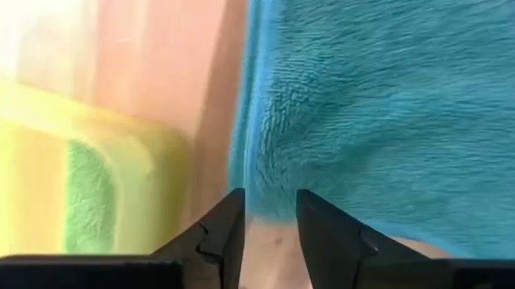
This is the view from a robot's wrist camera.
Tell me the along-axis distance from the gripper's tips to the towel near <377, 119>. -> 2.0 centimeters or so.
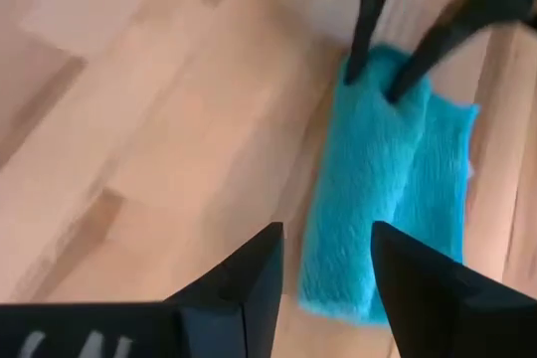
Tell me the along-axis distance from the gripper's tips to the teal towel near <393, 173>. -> 7.8 centimeters or so.
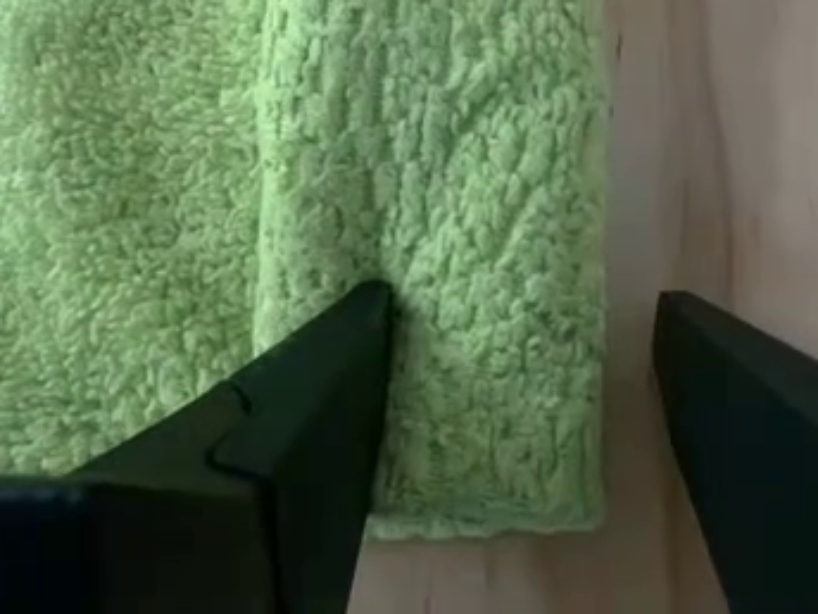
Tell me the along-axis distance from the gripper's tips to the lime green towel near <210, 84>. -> 1.7 centimeters or so.
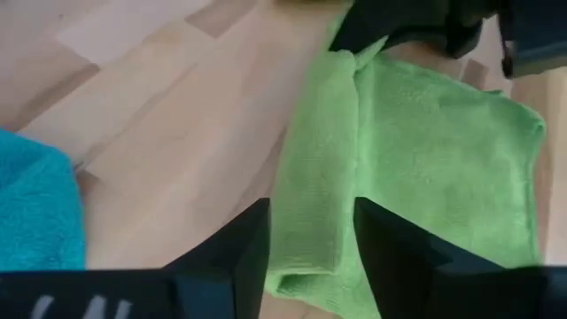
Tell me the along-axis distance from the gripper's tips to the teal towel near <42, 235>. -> 1.5 centimeters or so.
